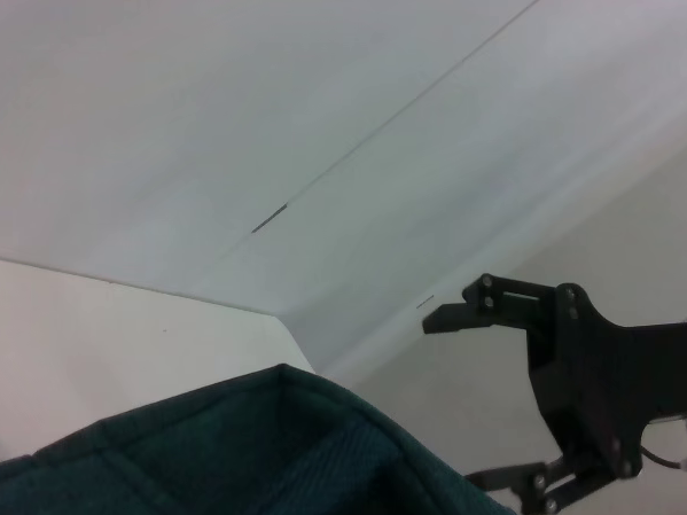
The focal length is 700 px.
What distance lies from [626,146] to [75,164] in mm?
1002

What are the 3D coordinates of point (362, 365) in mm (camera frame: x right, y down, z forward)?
(41, 230, 1483)

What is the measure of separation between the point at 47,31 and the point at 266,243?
1.238 ft

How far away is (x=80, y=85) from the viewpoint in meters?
0.39

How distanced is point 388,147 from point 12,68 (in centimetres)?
38.5

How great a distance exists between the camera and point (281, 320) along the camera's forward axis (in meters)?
0.94

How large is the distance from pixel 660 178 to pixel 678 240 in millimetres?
137

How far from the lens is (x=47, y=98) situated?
0.39 meters

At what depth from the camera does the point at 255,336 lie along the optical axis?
2.690 ft

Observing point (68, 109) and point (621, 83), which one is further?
point (621, 83)

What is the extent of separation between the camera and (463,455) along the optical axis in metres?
1.51

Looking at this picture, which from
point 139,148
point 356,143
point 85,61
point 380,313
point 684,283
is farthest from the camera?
point 684,283

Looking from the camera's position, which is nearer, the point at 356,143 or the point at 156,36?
the point at 156,36

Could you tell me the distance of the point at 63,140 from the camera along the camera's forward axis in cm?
42.2

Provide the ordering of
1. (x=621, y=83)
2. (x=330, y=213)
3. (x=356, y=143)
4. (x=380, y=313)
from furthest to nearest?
(x=380, y=313), (x=621, y=83), (x=330, y=213), (x=356, y=143)

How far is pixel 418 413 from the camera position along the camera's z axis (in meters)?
1.56

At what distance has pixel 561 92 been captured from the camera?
2.684 ft

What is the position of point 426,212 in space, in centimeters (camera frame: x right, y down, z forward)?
(10.7, -5.8, 90.6)

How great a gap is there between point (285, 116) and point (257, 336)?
35.8 centimetres

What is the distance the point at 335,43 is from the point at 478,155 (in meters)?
0.38

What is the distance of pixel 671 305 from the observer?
4.757 ft

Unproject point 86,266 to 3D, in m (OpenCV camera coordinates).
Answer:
(-0.203, 0.007, 0.553)

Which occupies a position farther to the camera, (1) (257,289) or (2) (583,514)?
(2) (583,514)
